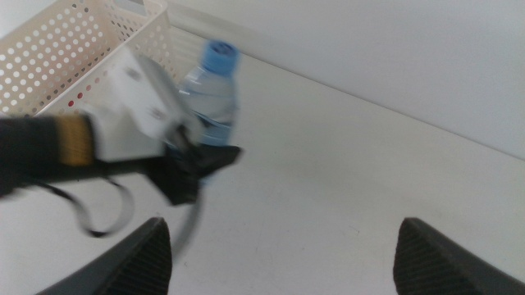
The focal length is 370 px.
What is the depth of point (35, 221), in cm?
51.7
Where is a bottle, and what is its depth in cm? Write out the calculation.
Pixel: (207, 87)
Edges: (207, 143), (210, 41)
Span in pixels = sqrt((210 - 207)^2 + (143 - 41)^2) = 102 px
Actual span: about 9.7 cm
Distance = focal length * actual span / span in pixels = 370 * 9.7 / 102 = 35.2 cm
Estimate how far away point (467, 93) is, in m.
0.494
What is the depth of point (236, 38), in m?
0.697
